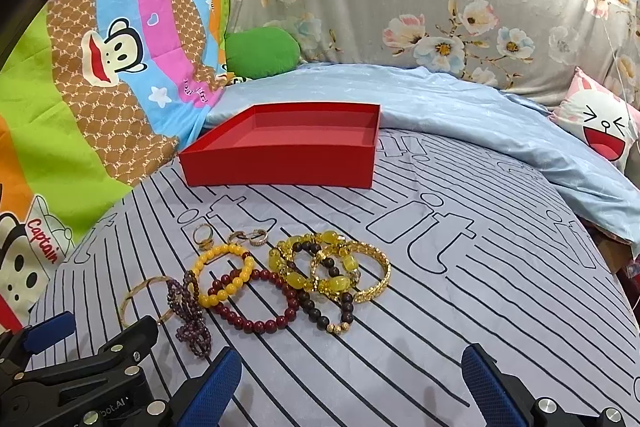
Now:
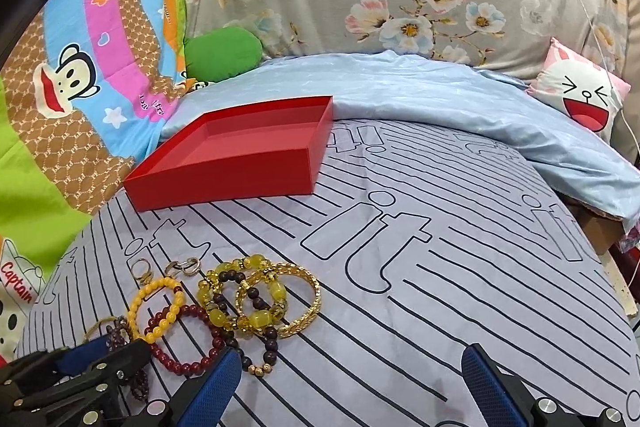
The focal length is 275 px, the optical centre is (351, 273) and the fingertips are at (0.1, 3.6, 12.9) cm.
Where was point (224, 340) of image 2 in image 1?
[300, 301]
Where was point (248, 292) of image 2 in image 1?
[323, 262]
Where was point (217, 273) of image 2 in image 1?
[289, 244]
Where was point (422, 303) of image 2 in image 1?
[473, 285]
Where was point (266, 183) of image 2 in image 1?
[327, 174]
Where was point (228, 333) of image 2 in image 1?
[305, 295]
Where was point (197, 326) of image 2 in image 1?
[268, 289]
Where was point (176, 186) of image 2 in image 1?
[234, 165]
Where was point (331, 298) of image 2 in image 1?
[398, 274]
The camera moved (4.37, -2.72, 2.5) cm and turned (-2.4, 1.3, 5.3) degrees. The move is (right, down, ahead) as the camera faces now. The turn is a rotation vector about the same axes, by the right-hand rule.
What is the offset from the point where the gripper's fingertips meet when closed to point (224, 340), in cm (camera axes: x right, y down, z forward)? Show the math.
In image 1: (300, 301)
Lens distortion: too large to triangulate
Depth ~ 15.6 cm
Right of the camera ~ -8.0 cm
Down from the camera ~ 4.2 cm
From the fingertips = (right, down, depth) - fingertips = (-8.0, 4.2, 15.6) - (0.1, 3.6, 12.9) = (-8.1, 0.6, 2.7) cm
Between the fingers? no
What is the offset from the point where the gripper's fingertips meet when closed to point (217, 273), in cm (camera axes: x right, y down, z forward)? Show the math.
In image 1: (289, 244)
Lens distortion: too large to triangulate
Depth ~ 18.6 cm
Right of the camera ~ -10.0 cm
Down from the camera ~ 0.0 cm
From the fingertips = (right, down, depth) - fingertips = (-10.0, 0.0, 18.6) - (0.1, 3.6, 12.9) = (-10.1, -3.6, 5.7) cm
Between the fingers? no
